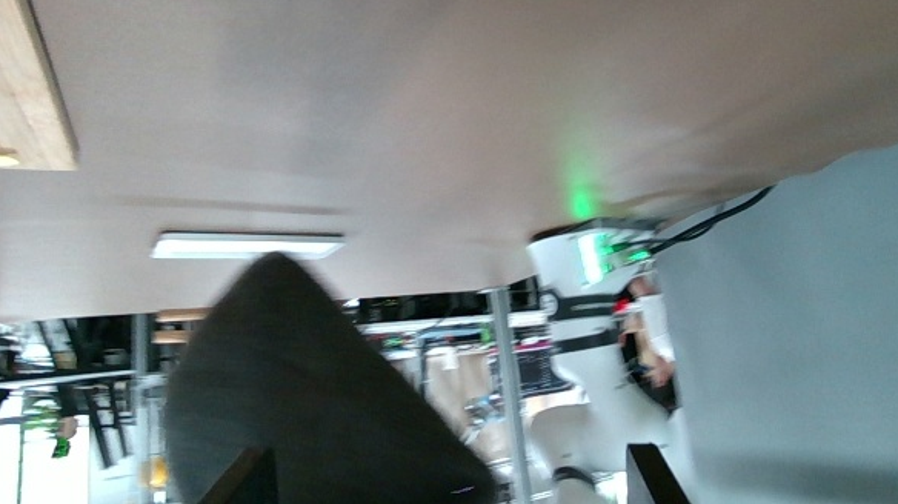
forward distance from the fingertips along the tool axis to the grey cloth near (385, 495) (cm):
5.5
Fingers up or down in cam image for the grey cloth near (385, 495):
down
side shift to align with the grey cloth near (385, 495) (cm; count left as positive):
2.9
